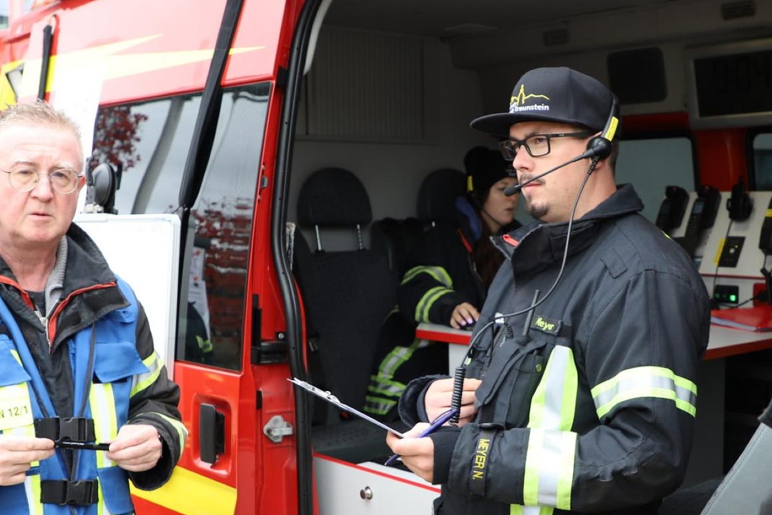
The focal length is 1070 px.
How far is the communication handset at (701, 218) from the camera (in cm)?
552.0
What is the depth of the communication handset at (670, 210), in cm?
566.4
